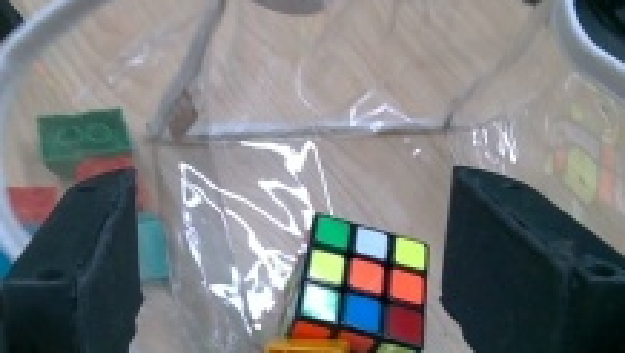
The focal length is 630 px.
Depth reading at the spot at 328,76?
43.9 centimetres
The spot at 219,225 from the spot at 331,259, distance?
8.7 centimetres
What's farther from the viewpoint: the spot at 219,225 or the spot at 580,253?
The spot at 219,225
